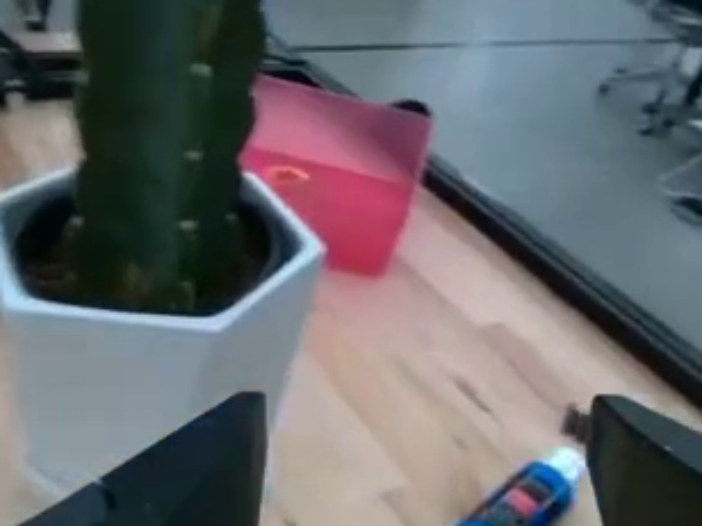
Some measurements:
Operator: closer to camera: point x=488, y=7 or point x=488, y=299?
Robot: point x=488, y=299
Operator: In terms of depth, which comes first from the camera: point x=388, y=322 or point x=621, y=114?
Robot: point x=388, y=322
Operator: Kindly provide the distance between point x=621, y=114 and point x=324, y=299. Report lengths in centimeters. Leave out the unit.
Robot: 354.3
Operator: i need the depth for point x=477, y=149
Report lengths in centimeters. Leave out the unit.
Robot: 302.9
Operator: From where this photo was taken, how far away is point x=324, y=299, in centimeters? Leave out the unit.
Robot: 52.9
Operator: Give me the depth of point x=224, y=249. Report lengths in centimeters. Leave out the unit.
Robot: 30.5
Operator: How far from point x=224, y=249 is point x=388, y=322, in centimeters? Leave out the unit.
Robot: 23.6
